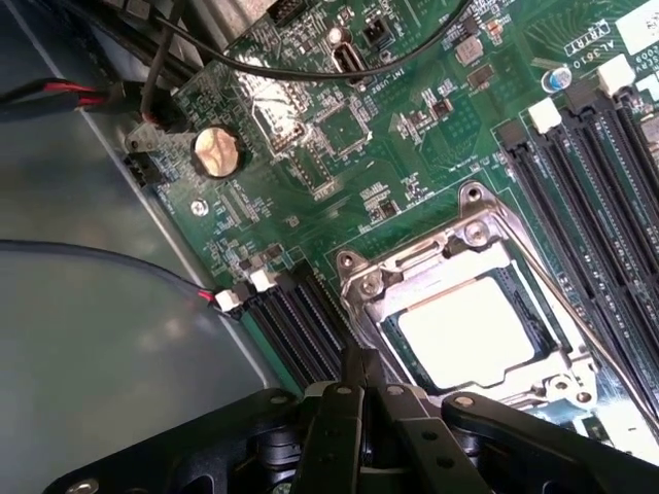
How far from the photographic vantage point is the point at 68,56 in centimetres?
17.7

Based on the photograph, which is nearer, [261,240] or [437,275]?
[437,275]

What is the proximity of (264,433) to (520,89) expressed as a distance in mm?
133

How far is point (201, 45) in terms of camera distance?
0.411 ft

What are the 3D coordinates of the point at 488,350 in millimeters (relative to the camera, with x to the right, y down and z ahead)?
(63, 39, 159)

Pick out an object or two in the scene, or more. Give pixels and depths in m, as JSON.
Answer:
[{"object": "cpu", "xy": [465, 331], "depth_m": 0.159}, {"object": "motherboard", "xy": [412, 155], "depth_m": 0.151}]

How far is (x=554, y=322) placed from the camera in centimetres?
15.3

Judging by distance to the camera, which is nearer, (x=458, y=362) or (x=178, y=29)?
(x=178, y=29)

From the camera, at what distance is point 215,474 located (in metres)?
0.088

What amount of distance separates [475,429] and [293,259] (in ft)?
0.338

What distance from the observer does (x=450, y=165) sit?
0.488 feet

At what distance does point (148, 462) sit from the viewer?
79mm

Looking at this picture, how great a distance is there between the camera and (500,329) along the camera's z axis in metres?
0.155

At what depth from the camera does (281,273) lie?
15.9 centimetres

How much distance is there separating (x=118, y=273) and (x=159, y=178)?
49mm

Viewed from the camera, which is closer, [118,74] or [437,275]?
[437,275]

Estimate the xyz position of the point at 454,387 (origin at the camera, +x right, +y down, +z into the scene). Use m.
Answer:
(0.052, 0.057, 0.168)

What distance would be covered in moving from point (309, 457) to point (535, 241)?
0.374ft
